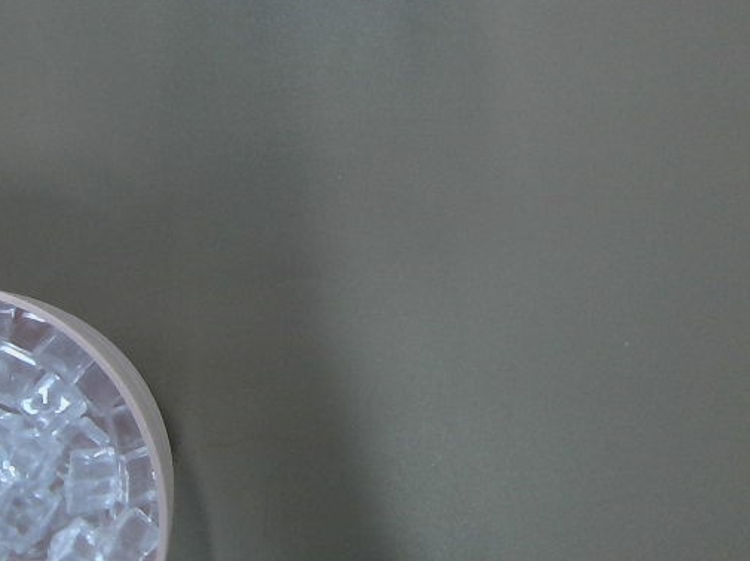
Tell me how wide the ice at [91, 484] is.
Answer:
2.7 cm
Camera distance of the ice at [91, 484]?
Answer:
33.3 cm
